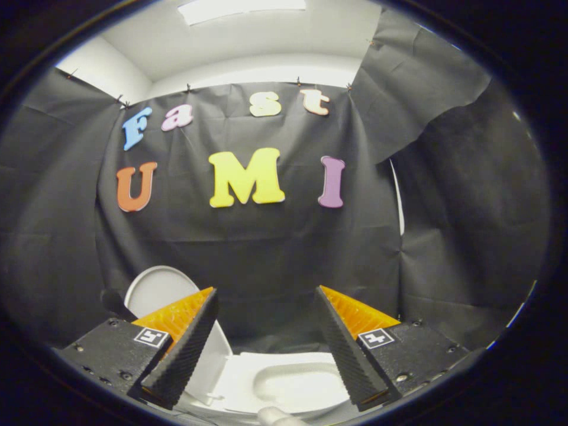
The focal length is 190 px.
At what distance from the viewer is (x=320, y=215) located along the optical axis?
102.2cm

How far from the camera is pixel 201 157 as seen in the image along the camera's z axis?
0.949 meters

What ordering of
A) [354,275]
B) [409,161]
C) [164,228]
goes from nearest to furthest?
1. [409,161]
2. [164,228]
3. [354,275]

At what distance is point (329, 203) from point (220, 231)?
23.54 inches

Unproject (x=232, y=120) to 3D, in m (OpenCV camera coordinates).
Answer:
(-0.300, -0.649, 1.000)

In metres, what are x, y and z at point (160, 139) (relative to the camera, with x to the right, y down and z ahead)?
(-0.770, -0.541, 0.933)

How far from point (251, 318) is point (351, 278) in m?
0.656

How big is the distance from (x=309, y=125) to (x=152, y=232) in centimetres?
116.6

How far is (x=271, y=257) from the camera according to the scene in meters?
0.988

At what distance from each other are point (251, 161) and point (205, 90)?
0.822 meters

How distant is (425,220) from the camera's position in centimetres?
77.2

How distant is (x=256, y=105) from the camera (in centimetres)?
102.4

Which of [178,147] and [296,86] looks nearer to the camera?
[178,147]

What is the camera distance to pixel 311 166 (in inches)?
39.79

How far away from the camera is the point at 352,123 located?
106.7 cm

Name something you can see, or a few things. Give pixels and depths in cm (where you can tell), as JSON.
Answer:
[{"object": "open bowl", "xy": [295, 384]}, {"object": "white lid", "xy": [156, 291]}, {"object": "black cloth wall", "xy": [265, 260], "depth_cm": 98.3}, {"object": "square black-and-white fiducial marker", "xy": [151, 336]}]

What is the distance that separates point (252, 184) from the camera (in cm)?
96.2

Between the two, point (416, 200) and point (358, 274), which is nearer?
point (416, 200)
